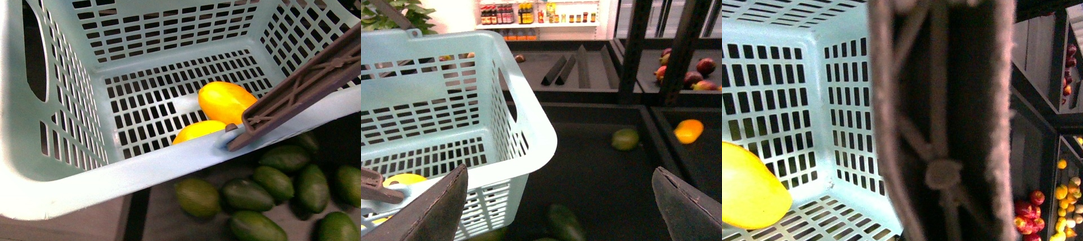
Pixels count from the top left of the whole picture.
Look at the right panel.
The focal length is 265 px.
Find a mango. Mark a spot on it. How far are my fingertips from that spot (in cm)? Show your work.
Where the fingertips would meet: pixel (931, 210), depth: about 10.2 cm
Mango: pixel (737, 184), depth: about 22.2 cm
Ahead = object depth - fingertip depth = 22.2 - 10.2 = 12.0 cm
Right of the fingertips: about -15.4 cm
Down from the fingertips: about 0.4 cm
Total distance = sqrt(ahead^2 + right^2 + down^2) = sqrt(12.0^2 + (-15.4)^2 + 0.4^2) = 19.5 cm
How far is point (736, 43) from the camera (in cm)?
25.6
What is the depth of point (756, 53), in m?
0.27
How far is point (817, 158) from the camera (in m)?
0.34
